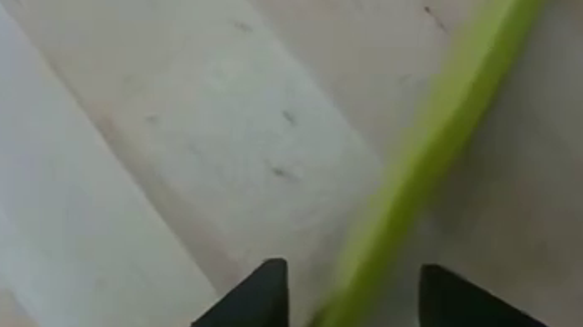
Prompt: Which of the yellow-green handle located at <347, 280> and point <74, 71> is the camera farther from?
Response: point <74, 71>

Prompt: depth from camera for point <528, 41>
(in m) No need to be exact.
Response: 0.11

